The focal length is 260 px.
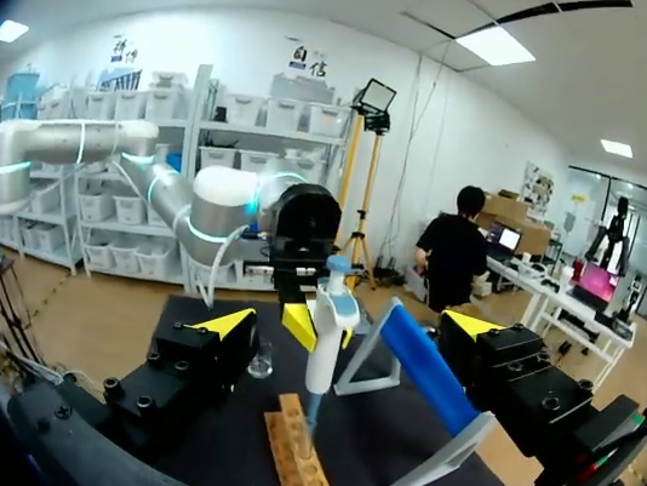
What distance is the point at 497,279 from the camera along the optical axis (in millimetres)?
2686

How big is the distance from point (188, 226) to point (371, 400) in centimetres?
53.6

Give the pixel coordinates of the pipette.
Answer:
(325, 347)

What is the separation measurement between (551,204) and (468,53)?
3818mm

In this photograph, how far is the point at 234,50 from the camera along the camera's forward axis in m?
1.757

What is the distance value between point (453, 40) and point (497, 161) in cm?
193.8

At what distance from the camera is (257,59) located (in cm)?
184.8

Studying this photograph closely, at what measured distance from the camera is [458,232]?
1.539 m

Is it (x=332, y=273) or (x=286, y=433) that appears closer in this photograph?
(x=332, y=273)

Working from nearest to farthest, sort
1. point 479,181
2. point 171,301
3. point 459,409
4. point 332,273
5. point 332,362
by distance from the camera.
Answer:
point 332,273 < point 332,362 < point 459,409 < point 171,301 < point 479,181

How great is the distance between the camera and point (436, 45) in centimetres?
181.1

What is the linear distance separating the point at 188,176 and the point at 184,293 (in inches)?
38.47

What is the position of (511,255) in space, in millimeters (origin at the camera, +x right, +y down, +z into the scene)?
(1527, 128, 1680)

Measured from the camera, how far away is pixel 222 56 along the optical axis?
175.4 cm

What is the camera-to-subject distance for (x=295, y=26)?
5.820 ft

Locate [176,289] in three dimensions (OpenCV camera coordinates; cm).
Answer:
(-130.5, 42.1, 196.9)

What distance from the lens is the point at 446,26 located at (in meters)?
1.401

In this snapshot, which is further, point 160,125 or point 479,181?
point 479,181
